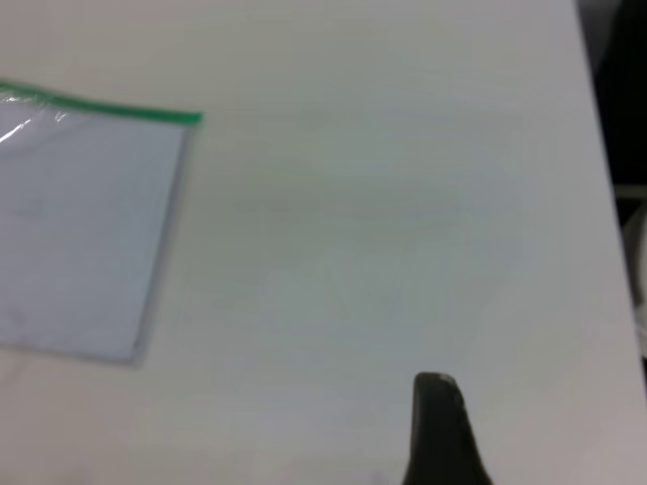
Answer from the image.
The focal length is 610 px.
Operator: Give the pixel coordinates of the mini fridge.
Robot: Not in frame
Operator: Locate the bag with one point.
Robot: 81,223
